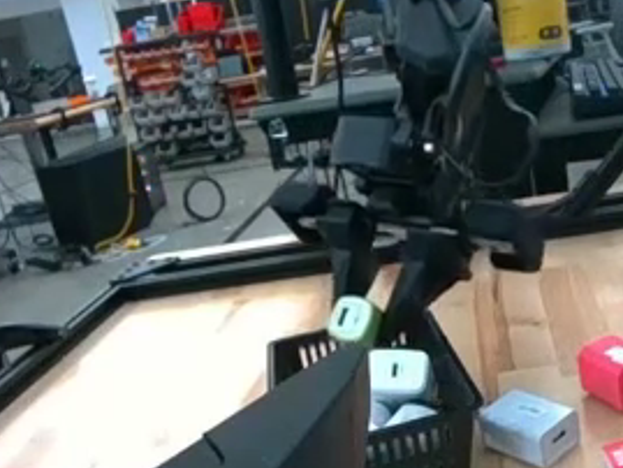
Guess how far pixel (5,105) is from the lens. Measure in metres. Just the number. 4.832
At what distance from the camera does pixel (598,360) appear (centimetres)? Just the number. 44.2
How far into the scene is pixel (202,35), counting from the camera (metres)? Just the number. 4.704
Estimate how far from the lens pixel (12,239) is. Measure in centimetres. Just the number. 409.5
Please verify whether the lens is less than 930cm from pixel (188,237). yes
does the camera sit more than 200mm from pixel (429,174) yes
